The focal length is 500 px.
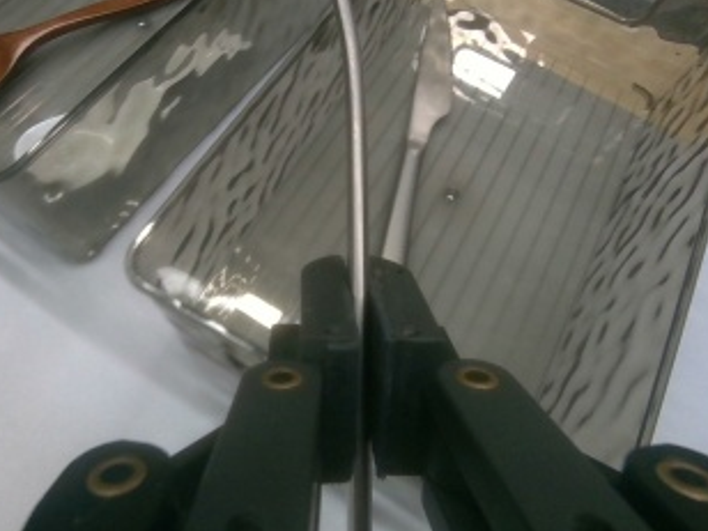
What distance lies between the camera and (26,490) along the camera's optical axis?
7.14 inches

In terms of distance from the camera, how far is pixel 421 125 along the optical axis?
265 mm

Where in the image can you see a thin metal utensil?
(352, 134)

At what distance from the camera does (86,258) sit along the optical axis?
0.214 meters

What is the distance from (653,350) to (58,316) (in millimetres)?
226

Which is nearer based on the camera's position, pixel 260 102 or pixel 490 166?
pixel 260 102

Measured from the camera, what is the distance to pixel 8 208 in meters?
0.169

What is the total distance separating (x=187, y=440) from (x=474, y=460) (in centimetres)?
16.7

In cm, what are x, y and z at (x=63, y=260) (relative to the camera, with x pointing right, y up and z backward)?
(-13.2, 0.2, -21.6)

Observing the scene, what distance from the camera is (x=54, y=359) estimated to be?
20.0 cm

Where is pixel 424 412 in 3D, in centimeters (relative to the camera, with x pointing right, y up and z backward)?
(1.0, -2.2, -7.7)

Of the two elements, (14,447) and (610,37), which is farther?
(610,37)

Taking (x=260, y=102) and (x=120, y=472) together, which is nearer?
(x=120, y=472)

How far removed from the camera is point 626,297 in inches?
7.86

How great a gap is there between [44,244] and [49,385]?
0.065 metres

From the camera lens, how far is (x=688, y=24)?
27.2 cm

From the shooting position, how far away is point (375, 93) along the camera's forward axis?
0.897 ft

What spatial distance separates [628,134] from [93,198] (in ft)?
0.906
